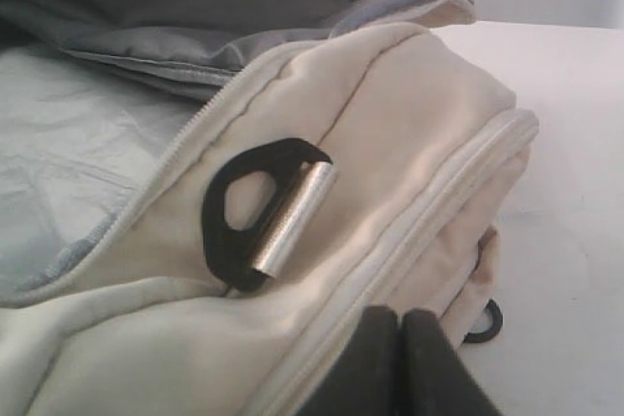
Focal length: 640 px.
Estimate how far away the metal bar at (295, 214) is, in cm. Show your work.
Real size ≈ 3.8 cm
Endpoints: (262, 271), (326, 162)
Size in the image = √((326 − 262)² + (271 − 162)²) = 126 px
Distance from the camera = focal length × real size / size in the image = 640 × 3.8 / 126 = 19.3 cm
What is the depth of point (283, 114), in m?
0.20
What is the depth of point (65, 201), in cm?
28.7
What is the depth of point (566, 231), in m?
0.41
